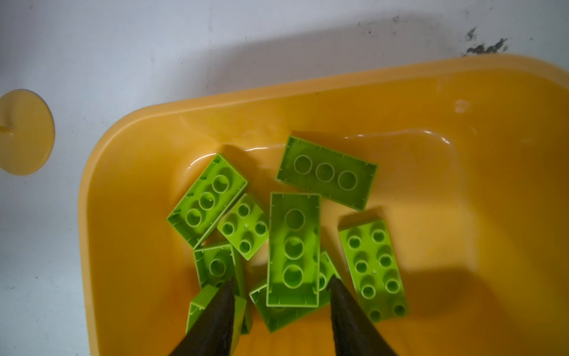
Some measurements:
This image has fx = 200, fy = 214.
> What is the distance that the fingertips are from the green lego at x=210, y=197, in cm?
8.5
